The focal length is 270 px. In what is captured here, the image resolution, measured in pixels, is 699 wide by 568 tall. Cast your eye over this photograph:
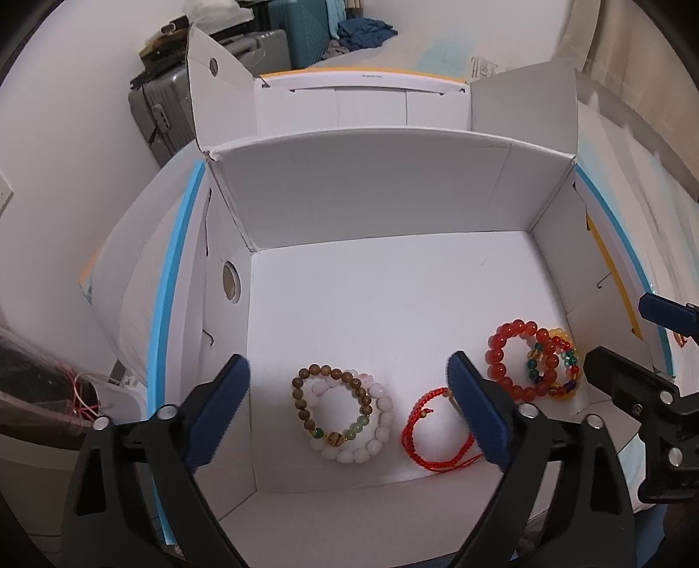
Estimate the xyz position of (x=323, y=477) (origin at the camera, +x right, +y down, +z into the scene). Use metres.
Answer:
(-0.019, 0.145, 0.167)

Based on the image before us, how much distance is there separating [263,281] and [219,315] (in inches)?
3.07

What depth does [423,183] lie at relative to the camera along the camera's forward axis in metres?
0.207

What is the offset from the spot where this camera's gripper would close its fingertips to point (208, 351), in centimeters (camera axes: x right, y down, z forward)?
(-8.4, 0.4, 1.4)

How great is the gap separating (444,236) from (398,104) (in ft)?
0.779

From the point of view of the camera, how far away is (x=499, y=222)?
0.258 meters

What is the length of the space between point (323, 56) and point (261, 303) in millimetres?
947

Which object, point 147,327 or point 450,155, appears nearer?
point 450,155

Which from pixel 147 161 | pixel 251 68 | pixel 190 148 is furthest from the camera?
pixel 147 161

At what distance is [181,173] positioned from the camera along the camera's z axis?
0.336 m

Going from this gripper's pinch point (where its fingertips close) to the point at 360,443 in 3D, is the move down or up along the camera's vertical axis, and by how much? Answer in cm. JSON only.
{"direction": "down", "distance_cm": 8.3}

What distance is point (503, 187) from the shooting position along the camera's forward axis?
0.213m

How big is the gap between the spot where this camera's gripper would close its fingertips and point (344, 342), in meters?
0.087

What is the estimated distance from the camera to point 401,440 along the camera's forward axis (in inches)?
7.05

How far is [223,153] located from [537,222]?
0.331 meters

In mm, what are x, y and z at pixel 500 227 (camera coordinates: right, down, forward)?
(175, -68, 266)

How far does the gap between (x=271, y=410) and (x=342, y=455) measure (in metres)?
0.066

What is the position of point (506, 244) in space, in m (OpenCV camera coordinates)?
(0.180, -0.048, 0.264)

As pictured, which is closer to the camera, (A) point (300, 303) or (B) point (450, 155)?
(B) point (450, 155)

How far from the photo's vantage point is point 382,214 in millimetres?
236

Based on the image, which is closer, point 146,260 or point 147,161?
point 146,260

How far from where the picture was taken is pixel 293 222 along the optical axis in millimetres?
231

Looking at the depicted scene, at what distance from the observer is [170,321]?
0.347ft

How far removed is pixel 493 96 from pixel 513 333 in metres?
0.337

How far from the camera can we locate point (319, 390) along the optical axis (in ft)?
0.648

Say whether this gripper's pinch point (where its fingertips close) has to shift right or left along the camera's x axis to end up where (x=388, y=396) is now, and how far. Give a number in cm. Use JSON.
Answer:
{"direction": "right", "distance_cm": 3.1}

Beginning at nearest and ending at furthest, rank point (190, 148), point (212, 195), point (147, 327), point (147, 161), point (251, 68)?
point (212, 195) < point (147, 327) < point (190, 148) < point (251, 68) < point (147, 161)
